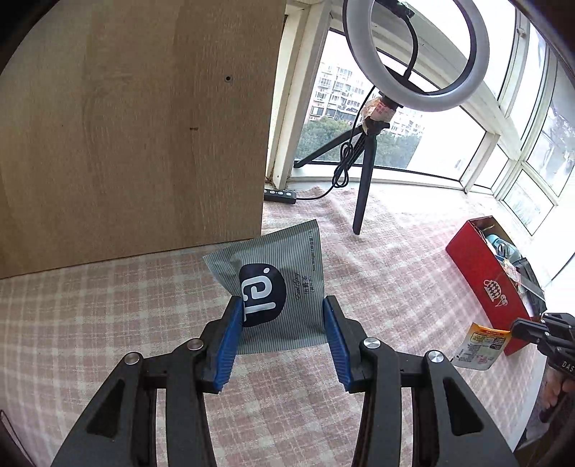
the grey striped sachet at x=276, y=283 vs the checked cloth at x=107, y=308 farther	checked cloth
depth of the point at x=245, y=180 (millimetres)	250
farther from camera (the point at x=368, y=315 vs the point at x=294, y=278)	point at x=368, y=315
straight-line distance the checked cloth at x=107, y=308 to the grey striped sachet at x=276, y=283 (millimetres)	223
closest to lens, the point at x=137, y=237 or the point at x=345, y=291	point at x=137, y=237
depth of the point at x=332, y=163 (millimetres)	464
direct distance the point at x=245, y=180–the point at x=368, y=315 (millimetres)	226
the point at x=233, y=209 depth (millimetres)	267
